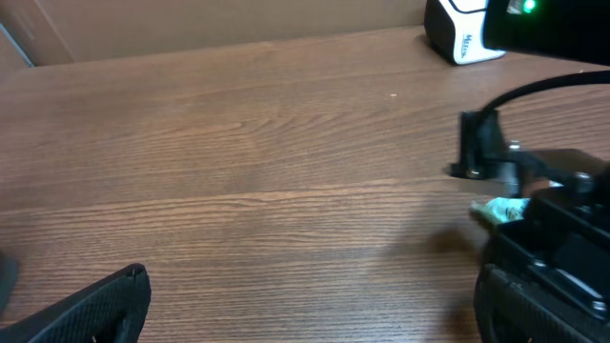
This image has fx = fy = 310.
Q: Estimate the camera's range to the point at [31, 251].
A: 0.285 meters
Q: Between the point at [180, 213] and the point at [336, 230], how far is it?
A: 0.151 meters
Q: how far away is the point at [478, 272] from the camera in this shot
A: 0.229 meters
